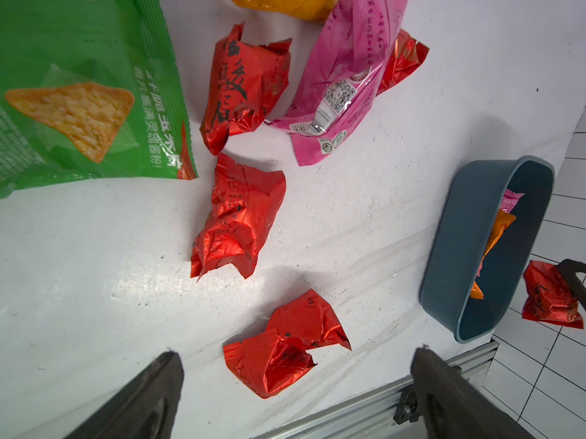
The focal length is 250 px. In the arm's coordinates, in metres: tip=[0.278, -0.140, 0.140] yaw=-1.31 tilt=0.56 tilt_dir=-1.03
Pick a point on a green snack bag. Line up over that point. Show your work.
Green snack bag: at (39, 95)
Spot straight below the gripper: (212, 253)
Offset right in the picture ≈ -0.068 m
Offset up in the picture ≈ 0.091 m
Picture right, in the arm's axes = (cos(yaw), sin(yaw)) = (cos(-1.31), sin(-1.31)) = (0.258, -0.966)
Picture up, in the arm's axes = (-sin(yaw), cos(yaw)) = (0.966, 0.258)
Move = offset right × picture right + offset up × picture up = -0.068 × (0.258, -0.966) + 0.091 × (0.966, 0.258) = (0.070, 0.089) m
Goal = tip + move = (0.278, -0.140) + (0.070, 0.089) = (0.348, -0.051) m
Distance to move = √(0.070² + 0.089²) = 0.113 m
Lined up already (within 0.02 m)? 0.113 ≥ 0.02, so no
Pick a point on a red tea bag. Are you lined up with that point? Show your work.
Red tea bag: at (549, 300)
Spot straight below the gripper: (212, 253)
Offset right in the picture ≈ 0.340 m
Offset up in the picture ≈ -0.092 m
Picture right, in the arm's axes = (cos(yaw), sin(yaw)) = (cos(-1.31), sin(-1.31)) = (0.258, -0.966)
Picture up, in the arm's axes = (-sin(yaw), cos(yaw)) = (0.966, 0.258)
Move = offset right × picture right + offset up × picture up = 0.340 × (0.258, -0.966) + (-0.092) × (0.966, 0.258) = (-0.001, -0.352) m
Goal = tip + move = (0.278, -0.140) + (-0.001, -0.352) = (0.277, -0.492) m
Distance to move = √((-0.001)² + (-0.352)²) = 0.352 m
Lined up (within 0.02 m)? 0.352 ≥ 0.02, so no
